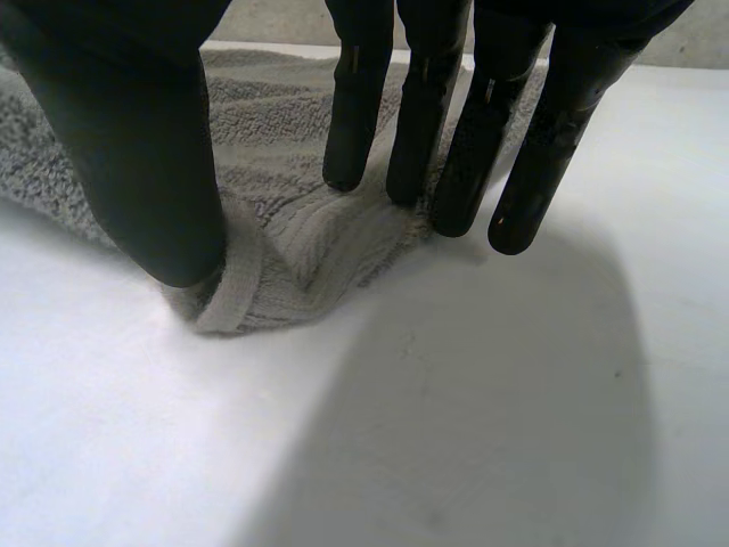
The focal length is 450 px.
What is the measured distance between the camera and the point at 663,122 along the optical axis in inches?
10.82

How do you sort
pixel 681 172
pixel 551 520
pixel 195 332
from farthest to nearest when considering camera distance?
pixel 681 172 > pixel 195 332 > pixel 551 520

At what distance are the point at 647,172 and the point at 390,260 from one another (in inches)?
5.65

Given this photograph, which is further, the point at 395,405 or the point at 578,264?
the point at 578,264

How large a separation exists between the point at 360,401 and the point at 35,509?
0.058 metres

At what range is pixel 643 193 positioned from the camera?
182 millimetres

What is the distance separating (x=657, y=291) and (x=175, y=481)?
13.0 centimetres

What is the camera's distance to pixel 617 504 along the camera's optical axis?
0.074m

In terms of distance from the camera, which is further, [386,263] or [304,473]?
[386,263]

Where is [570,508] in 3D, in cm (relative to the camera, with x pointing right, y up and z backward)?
(3.5, -4.0, -7.3)

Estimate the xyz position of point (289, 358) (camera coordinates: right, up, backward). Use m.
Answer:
(-0.016, -0.020, -0.101)

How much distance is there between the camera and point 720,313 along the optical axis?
0.387 feet

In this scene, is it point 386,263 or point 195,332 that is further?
point 386,263

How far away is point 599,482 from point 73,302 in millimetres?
127

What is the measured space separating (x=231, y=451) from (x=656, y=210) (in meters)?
0.171

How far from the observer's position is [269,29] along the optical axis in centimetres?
65.9

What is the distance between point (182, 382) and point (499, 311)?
7.8cm

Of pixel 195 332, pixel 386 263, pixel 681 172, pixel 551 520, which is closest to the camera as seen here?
pixel 551 520

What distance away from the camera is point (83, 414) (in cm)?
8.9

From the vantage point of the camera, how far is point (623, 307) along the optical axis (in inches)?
4.71

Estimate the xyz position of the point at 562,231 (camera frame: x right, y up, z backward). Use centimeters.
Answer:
(6.8, 1.3, -15.2)

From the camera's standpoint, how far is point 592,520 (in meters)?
0.072

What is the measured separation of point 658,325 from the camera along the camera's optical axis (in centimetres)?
11.4
